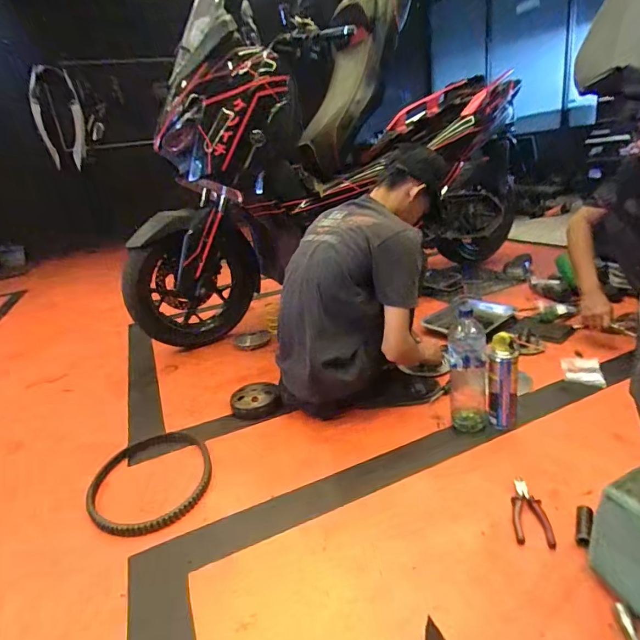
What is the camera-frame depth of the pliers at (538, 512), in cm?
79.4
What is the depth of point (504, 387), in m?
1.002
